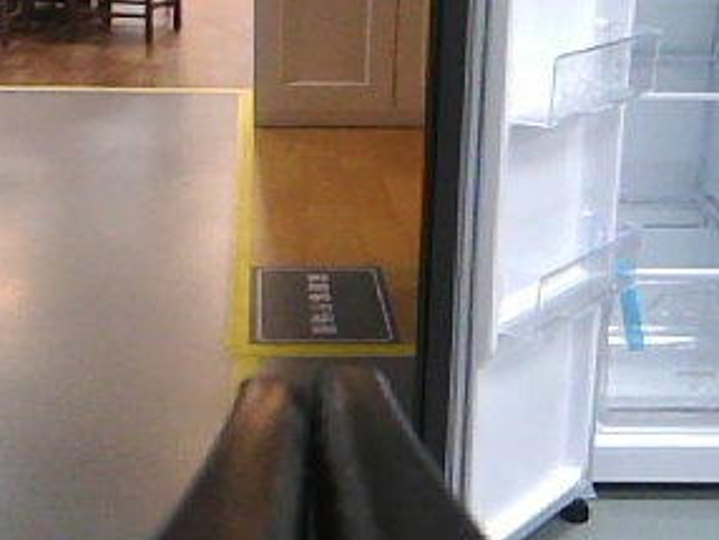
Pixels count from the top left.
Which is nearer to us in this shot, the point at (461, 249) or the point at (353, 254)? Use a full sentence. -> In the comparison between the point at (461, 249) and the point at (353, 254), the closer to the camera is the point at (461, 249).
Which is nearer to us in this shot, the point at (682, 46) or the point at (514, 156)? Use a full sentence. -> In the comparison between the point at (682, 46) and the point at (514, 156), the closer to the camera is the point at (514, 156).
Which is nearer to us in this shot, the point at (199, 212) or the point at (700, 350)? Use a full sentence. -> In the comparison between the point at (199, 212) and the point at (700, 350), the closer to the camera is the point at (700, 350).
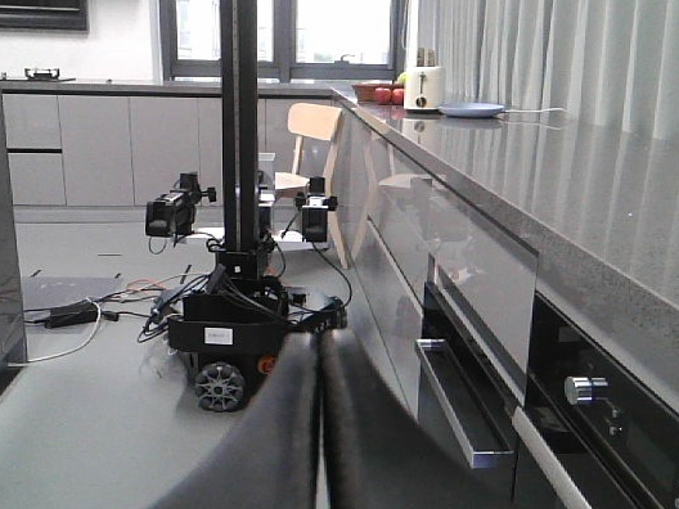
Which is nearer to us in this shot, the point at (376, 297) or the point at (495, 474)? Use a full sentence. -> In the comparison between the point at (376, 297) and the point at (495, 474), the closer to the camera is the point at (495, 474).
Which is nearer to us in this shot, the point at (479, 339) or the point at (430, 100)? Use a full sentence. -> In the comparison between the point at (479, 339) and the point at (430, 100), the closer to the camera is the point at (479, 339).
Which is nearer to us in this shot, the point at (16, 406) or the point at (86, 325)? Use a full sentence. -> In the comparison between the point at (16, 406) and the point at (86, 325), the closer to the camera is the point at (16, 406).
